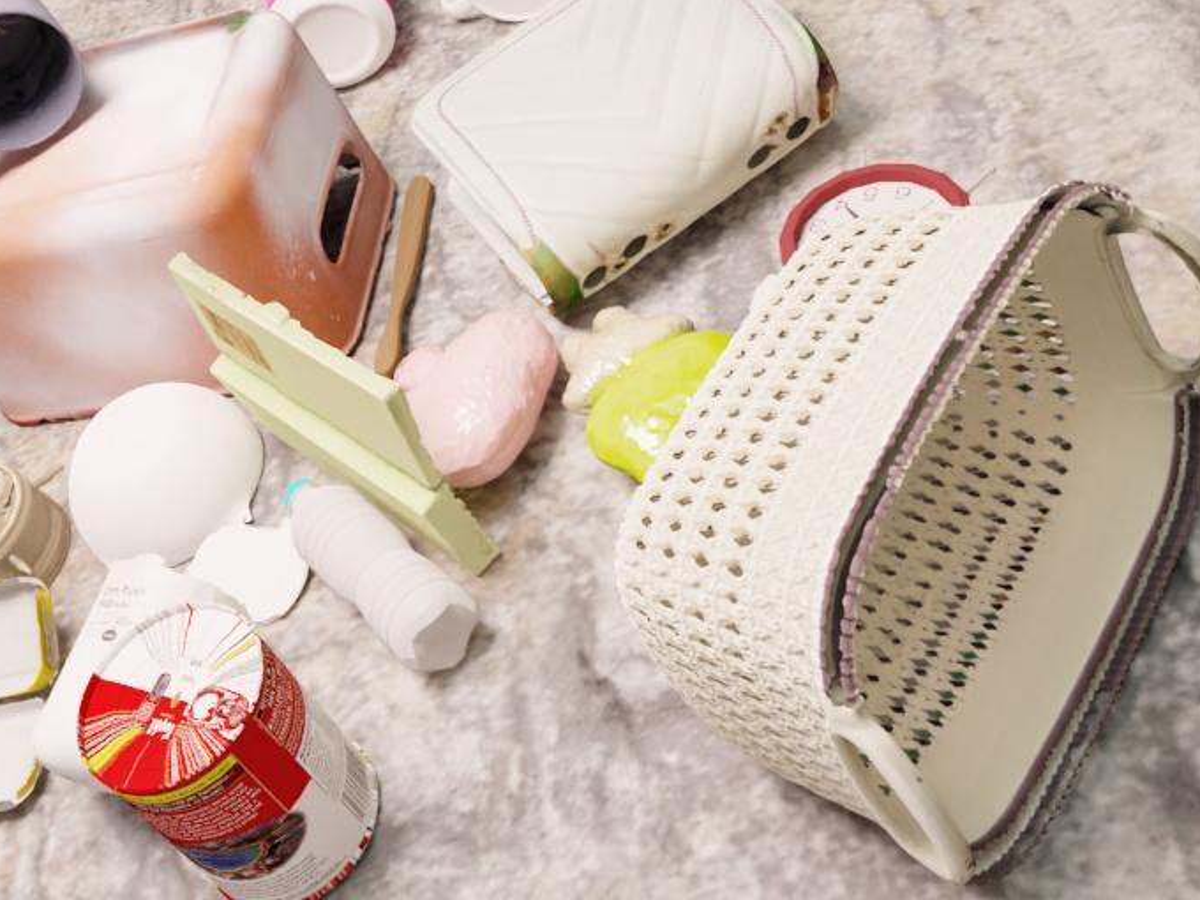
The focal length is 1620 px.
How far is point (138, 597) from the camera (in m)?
0.745
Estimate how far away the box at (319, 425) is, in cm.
80.4
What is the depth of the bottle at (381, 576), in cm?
78.5
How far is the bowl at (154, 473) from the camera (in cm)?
89.4
